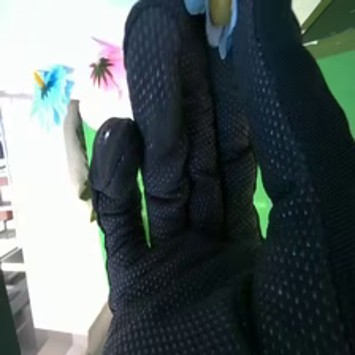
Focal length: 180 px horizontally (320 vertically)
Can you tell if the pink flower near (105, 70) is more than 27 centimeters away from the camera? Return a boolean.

false

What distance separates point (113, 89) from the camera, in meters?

about 0.155 meters

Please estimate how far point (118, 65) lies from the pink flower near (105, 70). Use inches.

about 0.4 inches

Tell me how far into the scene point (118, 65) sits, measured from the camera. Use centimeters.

about 15.3 centimeters

